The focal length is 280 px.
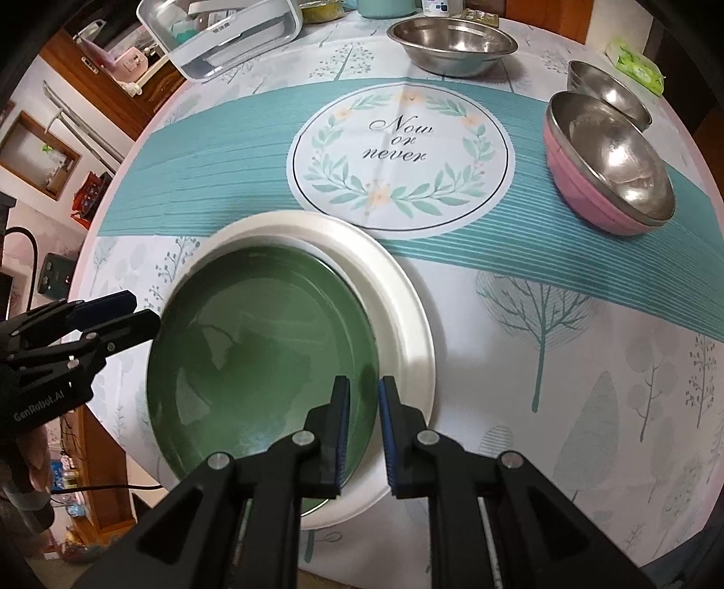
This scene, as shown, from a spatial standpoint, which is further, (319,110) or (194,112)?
(194,112)

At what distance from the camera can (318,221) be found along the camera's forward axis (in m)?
0.178

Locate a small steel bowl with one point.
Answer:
(607, 91)

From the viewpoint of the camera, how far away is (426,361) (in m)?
0.146

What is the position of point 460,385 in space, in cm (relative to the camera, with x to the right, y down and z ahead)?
(5.9, 4.4, 15.6)

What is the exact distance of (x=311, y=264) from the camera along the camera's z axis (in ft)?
0.508

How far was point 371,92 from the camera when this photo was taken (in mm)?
227

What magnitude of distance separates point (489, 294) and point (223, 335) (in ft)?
0.577

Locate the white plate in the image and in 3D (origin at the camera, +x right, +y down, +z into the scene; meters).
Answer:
(403,317), at (0.022, 0.003, 0.154)

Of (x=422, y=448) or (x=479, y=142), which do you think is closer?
(x=422, y=448)

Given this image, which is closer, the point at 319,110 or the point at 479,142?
the point at 479,142

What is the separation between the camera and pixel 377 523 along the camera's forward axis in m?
0.145

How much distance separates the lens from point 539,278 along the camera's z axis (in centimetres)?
15.9

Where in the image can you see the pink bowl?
(602,200)

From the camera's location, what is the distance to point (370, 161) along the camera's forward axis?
20.3 centimetres

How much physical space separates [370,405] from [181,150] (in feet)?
1.328

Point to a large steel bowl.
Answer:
(453,45)

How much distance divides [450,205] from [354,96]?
176 millimetres

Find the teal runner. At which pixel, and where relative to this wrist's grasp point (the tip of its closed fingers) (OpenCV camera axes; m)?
(204, 154), offset (-0.196, -0.229, 0.128)

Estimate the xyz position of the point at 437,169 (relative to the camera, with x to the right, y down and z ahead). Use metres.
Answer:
(0.058, -0.112, 0.191)

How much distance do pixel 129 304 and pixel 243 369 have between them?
0.106 m

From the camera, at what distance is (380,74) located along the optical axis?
0.234m
